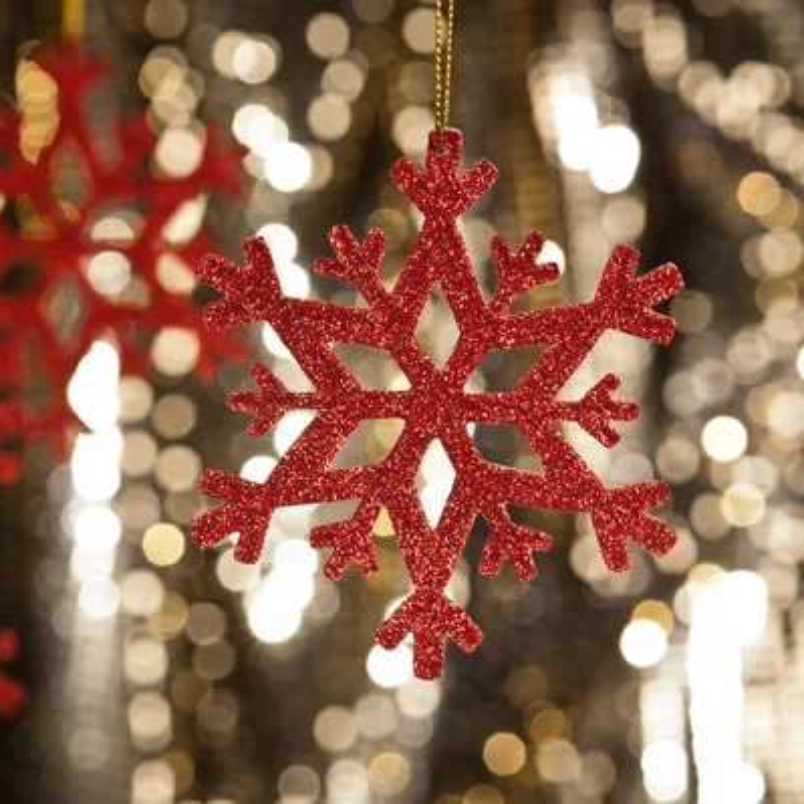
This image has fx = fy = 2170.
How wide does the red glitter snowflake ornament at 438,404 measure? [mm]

106 mm

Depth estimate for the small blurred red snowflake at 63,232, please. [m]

0.548 m

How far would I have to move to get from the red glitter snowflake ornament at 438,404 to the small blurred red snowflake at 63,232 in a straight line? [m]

0.157 m

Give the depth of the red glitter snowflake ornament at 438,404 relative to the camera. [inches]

16.5 in

